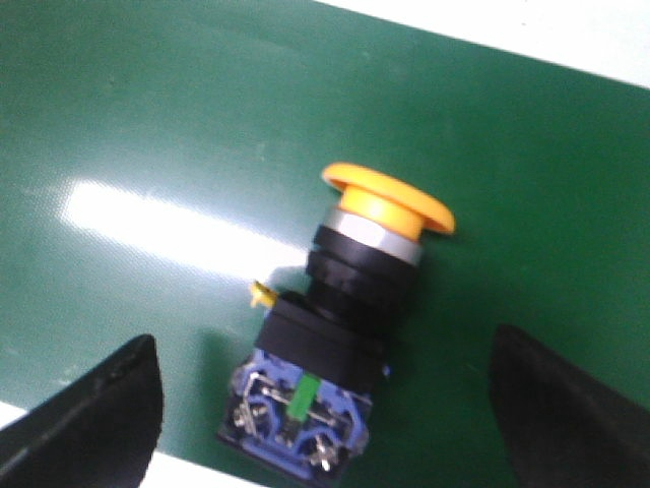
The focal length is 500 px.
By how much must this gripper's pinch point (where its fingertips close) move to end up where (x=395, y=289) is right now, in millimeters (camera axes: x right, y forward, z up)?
(16, 13, 17)

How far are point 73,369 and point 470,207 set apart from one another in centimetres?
13.5

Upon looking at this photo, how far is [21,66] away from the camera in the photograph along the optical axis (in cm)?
16.8

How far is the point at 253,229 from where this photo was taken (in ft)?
0.53

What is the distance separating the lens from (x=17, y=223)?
0.532ft

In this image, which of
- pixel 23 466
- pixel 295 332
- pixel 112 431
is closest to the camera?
pixel 23 466

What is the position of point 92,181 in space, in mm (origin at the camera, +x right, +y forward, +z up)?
(-74, 164, 16)

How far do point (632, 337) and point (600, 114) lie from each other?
0.07m

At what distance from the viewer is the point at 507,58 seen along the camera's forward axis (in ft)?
0.54

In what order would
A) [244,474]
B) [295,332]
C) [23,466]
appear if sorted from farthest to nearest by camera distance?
[244,474] → [295,332] → [23,466]

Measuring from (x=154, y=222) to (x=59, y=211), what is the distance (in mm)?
31

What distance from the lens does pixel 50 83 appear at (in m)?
0.17

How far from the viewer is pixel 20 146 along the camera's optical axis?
6.51 inches

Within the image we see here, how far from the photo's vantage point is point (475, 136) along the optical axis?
0.534 ft

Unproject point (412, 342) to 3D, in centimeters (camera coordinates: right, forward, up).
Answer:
(2.8, 15.6, -3.4)

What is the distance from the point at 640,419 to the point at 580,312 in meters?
0.09

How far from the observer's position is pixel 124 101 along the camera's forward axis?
0.546ft

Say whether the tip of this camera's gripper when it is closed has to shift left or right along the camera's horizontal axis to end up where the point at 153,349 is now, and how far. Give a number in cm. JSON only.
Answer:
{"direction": "left", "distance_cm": 4.0}

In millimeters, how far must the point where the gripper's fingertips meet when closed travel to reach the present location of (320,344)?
8

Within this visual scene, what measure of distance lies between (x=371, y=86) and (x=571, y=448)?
0.12 meters

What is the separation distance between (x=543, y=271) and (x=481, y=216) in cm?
2.6

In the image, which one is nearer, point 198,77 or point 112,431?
point 112,431

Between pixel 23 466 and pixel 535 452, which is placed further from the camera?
pixel 535 452

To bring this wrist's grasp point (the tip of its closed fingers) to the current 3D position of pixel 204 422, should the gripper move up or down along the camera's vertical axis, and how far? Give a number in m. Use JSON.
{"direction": "down", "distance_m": 0.026}

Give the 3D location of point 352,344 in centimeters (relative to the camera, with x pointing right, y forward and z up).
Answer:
(0.8, 12.2, -2.7)

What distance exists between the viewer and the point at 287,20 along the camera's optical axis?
0.552 feet
